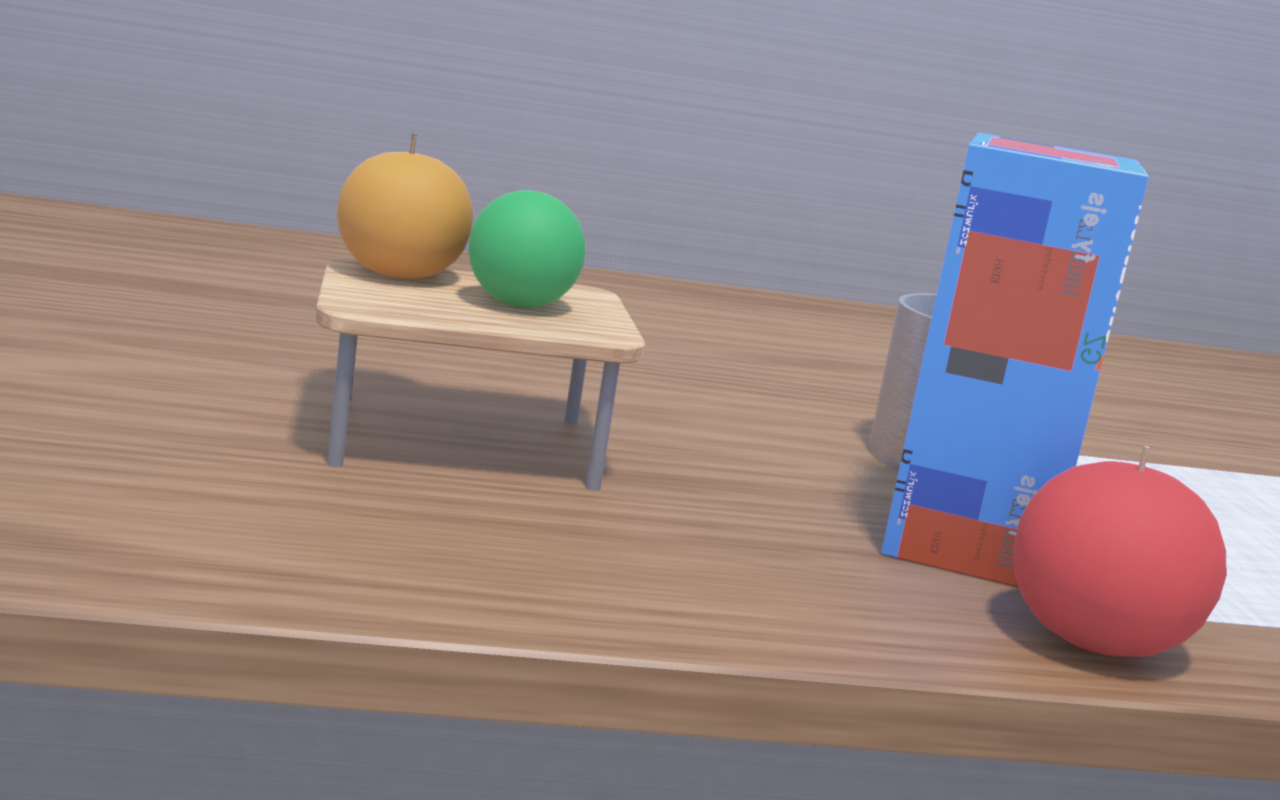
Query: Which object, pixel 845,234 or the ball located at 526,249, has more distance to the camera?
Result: pixel 845,234
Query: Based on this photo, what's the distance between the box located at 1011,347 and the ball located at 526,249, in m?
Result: 0.224
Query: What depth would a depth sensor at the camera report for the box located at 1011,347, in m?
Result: 0.634
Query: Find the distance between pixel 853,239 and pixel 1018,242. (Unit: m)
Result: 0.610
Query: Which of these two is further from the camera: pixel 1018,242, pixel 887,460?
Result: pixel 887,460
